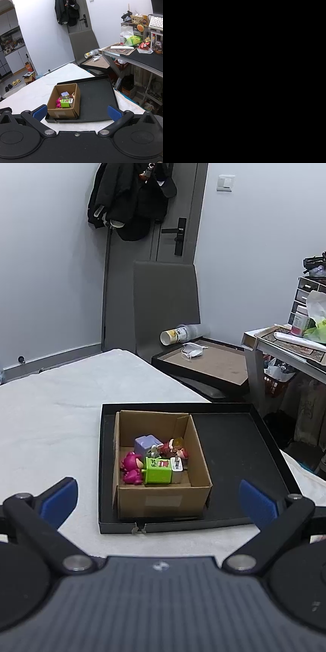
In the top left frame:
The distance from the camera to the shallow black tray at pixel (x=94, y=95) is 576 millimeters.
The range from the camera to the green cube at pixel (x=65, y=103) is 501 millimeters.
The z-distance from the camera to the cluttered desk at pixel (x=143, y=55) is 440 millimeters.
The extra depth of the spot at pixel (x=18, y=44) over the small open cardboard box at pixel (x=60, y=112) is 1757 millimeters.
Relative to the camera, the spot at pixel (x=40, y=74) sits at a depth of 1650 millimeters.
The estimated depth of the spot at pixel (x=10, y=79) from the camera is 2184 millimeters.
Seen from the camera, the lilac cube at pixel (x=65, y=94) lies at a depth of 559 millimeters.
